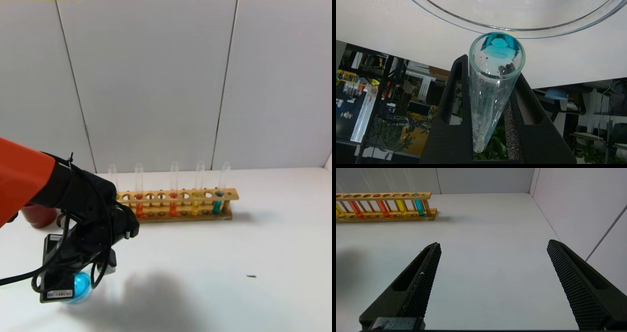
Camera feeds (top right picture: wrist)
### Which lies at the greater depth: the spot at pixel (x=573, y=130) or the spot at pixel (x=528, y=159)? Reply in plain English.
That's the spot at pixel (x=573, y=130).

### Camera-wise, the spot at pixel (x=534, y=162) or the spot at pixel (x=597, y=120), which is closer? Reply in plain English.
The spot at pixel (x=534, y=162), it seems.

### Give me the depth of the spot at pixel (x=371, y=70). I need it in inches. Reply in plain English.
Its depth is about 96.3 in.

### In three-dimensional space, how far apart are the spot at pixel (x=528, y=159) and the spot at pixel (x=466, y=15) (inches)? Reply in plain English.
Around 3.2 in, point to point.

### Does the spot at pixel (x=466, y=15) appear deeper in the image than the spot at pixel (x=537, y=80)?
No.

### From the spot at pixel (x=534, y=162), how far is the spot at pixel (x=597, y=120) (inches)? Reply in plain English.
~126.7 in

